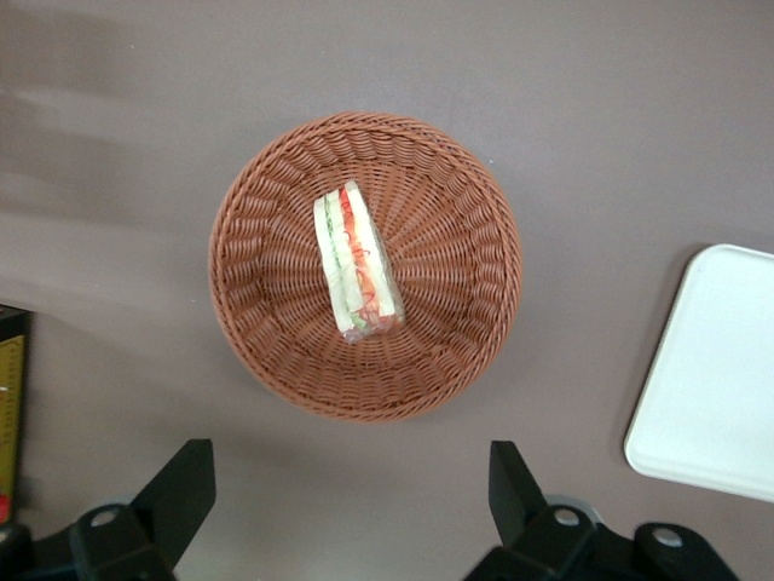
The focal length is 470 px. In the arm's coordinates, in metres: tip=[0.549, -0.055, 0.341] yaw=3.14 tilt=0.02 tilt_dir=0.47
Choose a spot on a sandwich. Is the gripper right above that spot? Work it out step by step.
Sandwich: pixel (353, 265)
Going straight down, the gripper lands at: (378, 316)
Error right in the image: about -0.021 m
Error up in the image: about 0.037 m
Image right, in the arm's axes = (cos(yaw), sin(yaw)) = (cos(3.14), sin(3.14)) = (-1.000, 0.002)
Image up, in the arm's axes = (-sin(yaw), cos(yaw)) = (-0.002, -1.000)
Move = error right * image right + error up * image up = -0.021 * (-1.000, 0.002) + 0.037 * (-0.002, -1.000) = (0.021, -0.037) m
New position = tip + move = (0.549, -0.055) + (0.021, -0.037) = (0.570, -0.092) m
Length of the move = sqrt(0.021^2 + (-0.037)^2) = 0.043 m
Lined up (within 0.02 m)? 0.043 >= 0.02, so no
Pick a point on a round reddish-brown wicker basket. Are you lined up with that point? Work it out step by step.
Round reddish-brown wicker basket: pixel (267, 328)
Going straight down, the gripper lands at: (378, 316)
Error right in the image: about -0.119 m
Error up in the image: about -0.036 m
Image right, in the arm's axes = (cos(yaw), sin(yaw)) = (cos(3.14), sin(3.14)) = (-1.000, 0.002)
Image up, in the arm's axes = (-sin(yaw), cos(yaw)) = (-0.002, -1.000)
Move = error right * image right + error up * image up = -0.119 * (-1.000, 0.002) + (-0.036) * (-0.002, -1.000) = (0.119, 0.036) m
New position = tip + move = (0.549, -0.055) + (0.119, 0.036) = (0.668, -0.019) m
Length of the move = sqrt(0.119^2 + 0.036^2) = 0.124 m
Lined up (within 0.02 m)? 0.124 >= 0.02, so no
